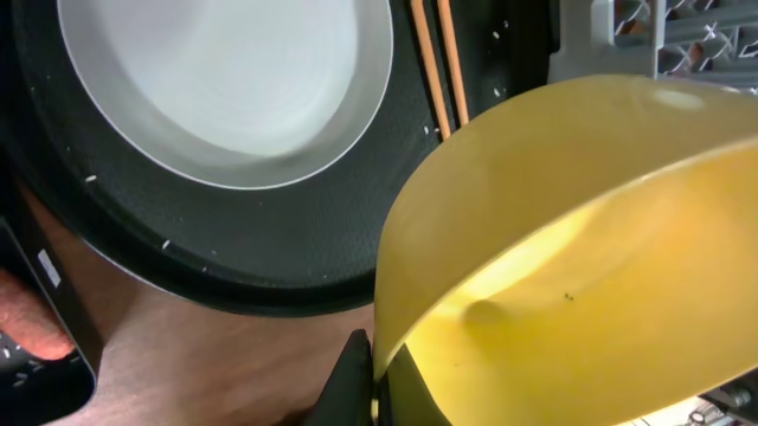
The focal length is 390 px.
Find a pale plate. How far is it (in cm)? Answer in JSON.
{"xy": [237, 82], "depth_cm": 25.2}
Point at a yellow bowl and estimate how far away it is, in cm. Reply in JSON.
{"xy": [567, 260], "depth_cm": 14.0}
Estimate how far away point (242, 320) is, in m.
0.31
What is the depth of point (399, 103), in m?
0.29
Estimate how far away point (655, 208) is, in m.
0.12
